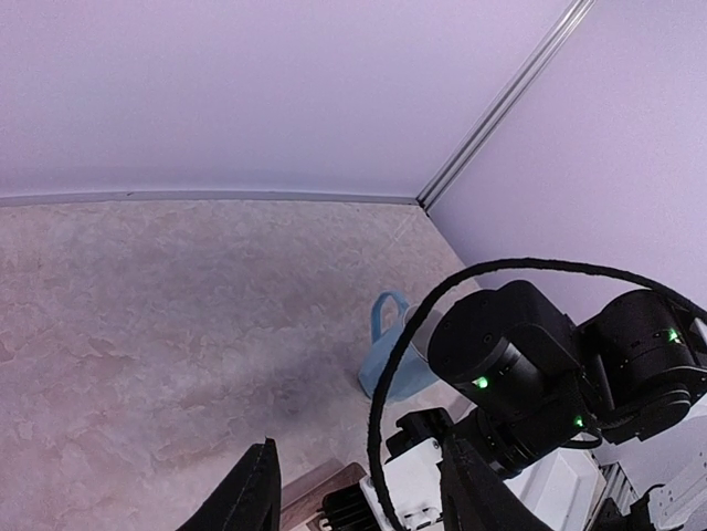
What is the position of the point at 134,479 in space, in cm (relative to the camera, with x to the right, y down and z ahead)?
(-18.3, 17.7, 25.5)

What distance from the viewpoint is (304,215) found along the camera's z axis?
0.61m

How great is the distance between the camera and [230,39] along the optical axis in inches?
15.05

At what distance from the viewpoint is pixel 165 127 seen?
1.420 ft

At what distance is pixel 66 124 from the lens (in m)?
0.34

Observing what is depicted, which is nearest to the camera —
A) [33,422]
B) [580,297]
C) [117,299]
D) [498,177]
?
[33,422]

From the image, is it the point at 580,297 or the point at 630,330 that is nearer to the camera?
the point at 630,330

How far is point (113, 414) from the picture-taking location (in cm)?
28.1

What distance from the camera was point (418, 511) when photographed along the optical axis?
190 millimetres

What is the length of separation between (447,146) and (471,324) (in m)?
0.68

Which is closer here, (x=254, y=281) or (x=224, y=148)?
(x=254, y=281)

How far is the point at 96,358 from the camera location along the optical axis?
0.995 ft

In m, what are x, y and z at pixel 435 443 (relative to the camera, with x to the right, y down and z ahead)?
(0.055, 0.121, 0.245)

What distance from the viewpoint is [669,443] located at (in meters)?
0.53

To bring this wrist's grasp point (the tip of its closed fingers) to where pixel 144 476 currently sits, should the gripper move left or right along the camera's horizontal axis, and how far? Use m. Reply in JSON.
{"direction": "left", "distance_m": 0.178}

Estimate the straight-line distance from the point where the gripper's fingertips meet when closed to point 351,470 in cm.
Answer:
28.7

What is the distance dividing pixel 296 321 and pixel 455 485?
1.290 ft

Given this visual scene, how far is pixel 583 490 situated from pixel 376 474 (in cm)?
52.1

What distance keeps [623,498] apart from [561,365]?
68.2 centimetres

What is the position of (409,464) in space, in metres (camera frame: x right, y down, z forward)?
(0.033, 0.120, 0.215)

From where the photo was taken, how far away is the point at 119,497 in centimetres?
23.8

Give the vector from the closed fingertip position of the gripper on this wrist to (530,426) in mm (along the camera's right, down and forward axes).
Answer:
(106, 47, 115)

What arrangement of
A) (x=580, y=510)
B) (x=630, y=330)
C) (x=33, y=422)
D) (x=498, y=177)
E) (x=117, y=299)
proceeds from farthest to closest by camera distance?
(x=498, y=177) → (x=580, y=510) → (x=117, y=299) → (x=33, y=422) → (x=630, y=330)

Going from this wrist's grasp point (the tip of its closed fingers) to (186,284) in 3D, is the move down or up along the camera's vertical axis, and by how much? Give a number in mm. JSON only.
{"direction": "up", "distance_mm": 30}

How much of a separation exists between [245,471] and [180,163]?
50.4 centimetres

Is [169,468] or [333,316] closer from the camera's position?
[169,468]

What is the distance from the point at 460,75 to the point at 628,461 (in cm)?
83.4
